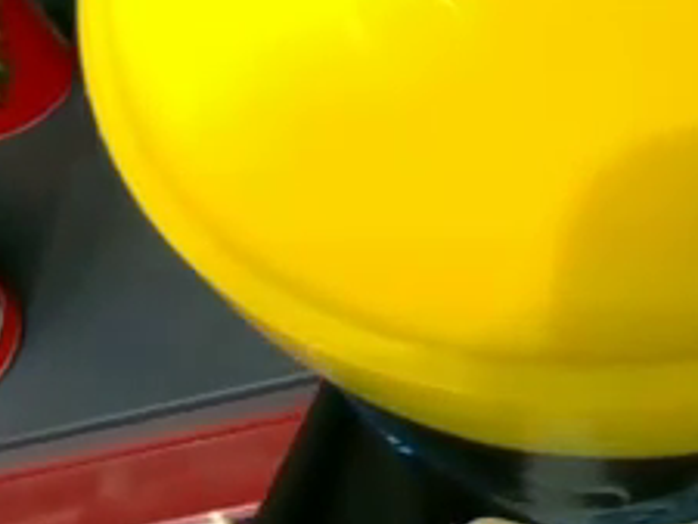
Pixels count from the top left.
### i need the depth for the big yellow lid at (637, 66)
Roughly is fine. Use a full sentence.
Looking through the camera, the big yellow lid at (637, 66) is about 0.06 meters away.

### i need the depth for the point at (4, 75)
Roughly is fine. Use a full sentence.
Looking through the camera, the point at (4, 75) is about 0.48 meters away.

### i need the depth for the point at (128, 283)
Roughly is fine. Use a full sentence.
Looking through the camera, the point at (128, 283) is about 0.42 meters away.

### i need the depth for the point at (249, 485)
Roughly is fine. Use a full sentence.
Looking through the camera, the point at (249, 485) is about 0.38 meters away.

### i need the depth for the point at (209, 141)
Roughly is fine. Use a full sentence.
Looking through the camera, the point at (209, 141) is about 0.06 meters away.

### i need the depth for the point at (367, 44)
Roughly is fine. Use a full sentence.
Looking through the camera, the point at (367, 44) is about 0.06 meters away.

